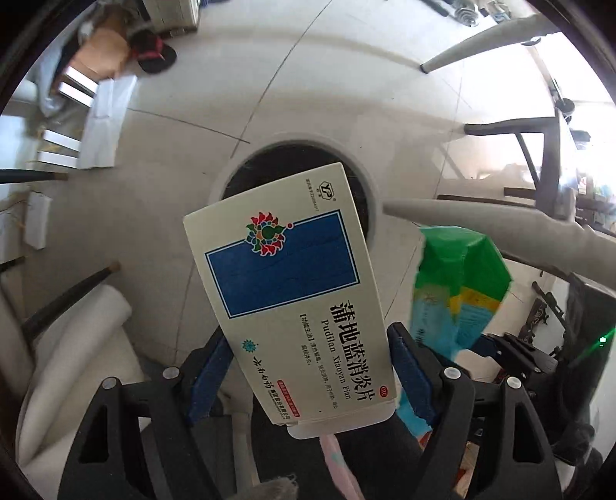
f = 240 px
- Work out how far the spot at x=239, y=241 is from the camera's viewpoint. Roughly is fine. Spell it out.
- nine centimetres
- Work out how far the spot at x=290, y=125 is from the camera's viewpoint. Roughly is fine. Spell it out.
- fifty-five centimetres
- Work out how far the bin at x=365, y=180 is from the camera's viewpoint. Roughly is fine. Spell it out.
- thirty-three centimetres
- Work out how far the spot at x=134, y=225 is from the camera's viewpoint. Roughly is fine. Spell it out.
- fifty centimetres
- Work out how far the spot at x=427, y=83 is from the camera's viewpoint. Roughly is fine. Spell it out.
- fifty-nine centimetres
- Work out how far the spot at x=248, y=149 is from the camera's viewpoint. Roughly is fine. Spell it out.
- thirty-one centimetres
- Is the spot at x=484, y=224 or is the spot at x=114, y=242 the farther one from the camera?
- the spot at x=114, y=242
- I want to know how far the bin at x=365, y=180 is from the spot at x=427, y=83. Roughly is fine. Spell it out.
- sixty-eight centimetres
